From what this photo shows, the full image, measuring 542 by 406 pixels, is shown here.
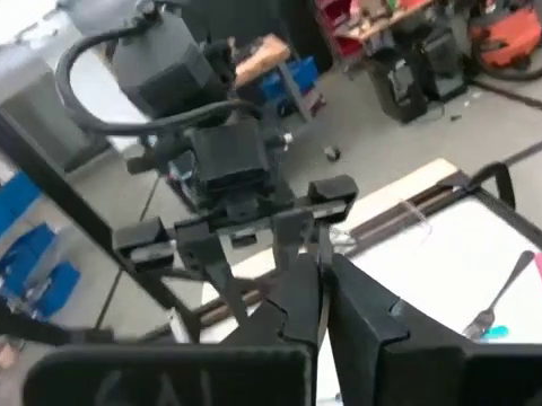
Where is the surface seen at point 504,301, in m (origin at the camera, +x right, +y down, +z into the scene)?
(0.383, 0.162, 0.581)

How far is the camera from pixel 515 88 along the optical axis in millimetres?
2575

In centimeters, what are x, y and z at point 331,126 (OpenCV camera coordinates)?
(60.9, -76.5, 366.2)

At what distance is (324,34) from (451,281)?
14.226 feet

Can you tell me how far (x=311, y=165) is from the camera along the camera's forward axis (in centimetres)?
322.9

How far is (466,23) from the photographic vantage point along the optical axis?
2824 mm

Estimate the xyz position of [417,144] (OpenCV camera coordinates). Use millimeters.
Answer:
(1076, -426, 2647)

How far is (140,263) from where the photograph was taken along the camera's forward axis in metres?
0.28

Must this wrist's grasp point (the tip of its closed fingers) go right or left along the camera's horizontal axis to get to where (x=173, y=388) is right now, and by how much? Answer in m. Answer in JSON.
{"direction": "left", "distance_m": 0.024}

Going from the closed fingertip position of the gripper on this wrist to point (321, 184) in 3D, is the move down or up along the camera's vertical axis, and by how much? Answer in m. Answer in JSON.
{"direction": "up", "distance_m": 0.034}

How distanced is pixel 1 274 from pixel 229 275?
4084 millimetres

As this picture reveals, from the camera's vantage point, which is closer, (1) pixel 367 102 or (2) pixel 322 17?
(1) pixel 367 102

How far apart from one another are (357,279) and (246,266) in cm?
94.8

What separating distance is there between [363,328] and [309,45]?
15.900 ft

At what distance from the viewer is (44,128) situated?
16.697 feet

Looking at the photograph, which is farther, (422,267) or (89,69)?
(89,69)

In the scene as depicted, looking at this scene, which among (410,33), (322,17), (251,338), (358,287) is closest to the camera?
(251,338)

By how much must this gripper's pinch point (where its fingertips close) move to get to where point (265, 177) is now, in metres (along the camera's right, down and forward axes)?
(-0.017, -0.037, 0.149)

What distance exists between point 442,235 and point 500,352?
31.35 inches

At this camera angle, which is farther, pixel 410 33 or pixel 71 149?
pixel 71 149

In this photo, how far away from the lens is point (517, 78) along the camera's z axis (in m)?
2.61

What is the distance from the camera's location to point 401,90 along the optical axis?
2.83m

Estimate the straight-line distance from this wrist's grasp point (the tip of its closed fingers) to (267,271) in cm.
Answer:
84.9

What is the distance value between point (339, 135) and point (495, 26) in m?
1.45

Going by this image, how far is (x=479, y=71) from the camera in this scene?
2909mm

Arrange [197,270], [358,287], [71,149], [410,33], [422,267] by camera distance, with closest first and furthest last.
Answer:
[358,287]
[197,270]
[422,267]
[410,33]
[71,149]

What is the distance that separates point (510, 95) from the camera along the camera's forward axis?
2.54m
